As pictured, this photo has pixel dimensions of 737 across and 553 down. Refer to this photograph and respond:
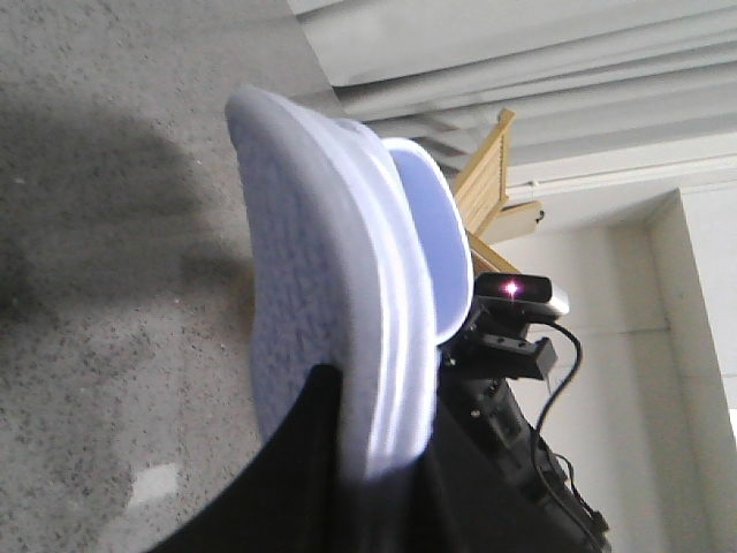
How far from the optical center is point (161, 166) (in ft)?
1.176

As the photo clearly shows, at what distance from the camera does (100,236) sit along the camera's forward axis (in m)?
0.292

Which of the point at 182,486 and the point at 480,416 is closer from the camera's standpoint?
the point at 182,486

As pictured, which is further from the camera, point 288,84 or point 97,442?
point 288,84

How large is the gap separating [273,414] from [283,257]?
0.049 meters

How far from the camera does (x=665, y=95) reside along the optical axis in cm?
109.2

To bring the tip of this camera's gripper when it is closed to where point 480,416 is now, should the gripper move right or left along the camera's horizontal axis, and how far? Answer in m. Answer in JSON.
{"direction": "right", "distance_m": 0.071}

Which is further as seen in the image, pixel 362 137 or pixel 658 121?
pixel 658 121

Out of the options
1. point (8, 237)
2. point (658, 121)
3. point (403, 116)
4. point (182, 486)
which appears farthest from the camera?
point (658, 121)

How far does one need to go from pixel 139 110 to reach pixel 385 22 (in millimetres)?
496

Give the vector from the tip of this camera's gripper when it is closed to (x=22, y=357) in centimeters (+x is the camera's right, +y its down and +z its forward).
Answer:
(-14.1, 0.9, 11.8)

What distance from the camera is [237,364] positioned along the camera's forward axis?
430 mm

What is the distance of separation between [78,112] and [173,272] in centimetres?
11.0

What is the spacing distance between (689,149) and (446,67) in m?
0.762

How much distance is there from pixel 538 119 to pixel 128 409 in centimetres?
103.2

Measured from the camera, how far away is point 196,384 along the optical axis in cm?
36.6

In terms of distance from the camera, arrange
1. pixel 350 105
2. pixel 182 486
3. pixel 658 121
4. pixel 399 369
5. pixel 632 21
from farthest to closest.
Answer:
pixel 658 121 → pixel 350 105 → pixel 632 21 → pixel 182 486 → pixel 399 369

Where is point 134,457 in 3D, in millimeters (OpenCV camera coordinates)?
(-122, 106, 298)

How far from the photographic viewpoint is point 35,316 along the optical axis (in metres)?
0.243

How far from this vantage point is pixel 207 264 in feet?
1.320

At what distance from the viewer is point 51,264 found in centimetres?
25.7

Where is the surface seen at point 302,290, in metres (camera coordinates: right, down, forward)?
(-0.014, 0.008, 0.120)

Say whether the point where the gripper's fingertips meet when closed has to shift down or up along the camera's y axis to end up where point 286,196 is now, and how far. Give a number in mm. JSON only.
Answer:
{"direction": "up", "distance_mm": 45}

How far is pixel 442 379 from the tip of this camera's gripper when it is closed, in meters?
0.247

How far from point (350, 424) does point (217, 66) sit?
432 mm

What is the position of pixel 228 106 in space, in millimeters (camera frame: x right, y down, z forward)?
(-33, -34, 132)

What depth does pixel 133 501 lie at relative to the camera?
292mm
